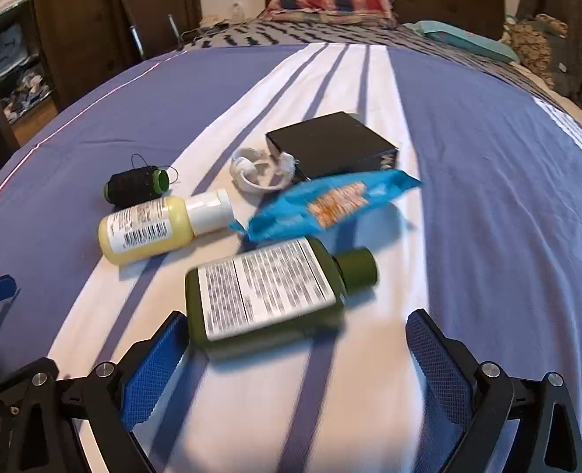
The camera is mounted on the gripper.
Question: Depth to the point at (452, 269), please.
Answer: About 127 millimeters.

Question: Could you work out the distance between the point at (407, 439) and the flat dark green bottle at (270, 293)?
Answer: Roughly 82 millimeters.

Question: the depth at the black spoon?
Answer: The camera can't see the black spoon from here.

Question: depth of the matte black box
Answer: It's about 171 millimeters away.

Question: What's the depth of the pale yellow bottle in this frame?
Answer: Roughly 132 millimeters from the viewpoint.

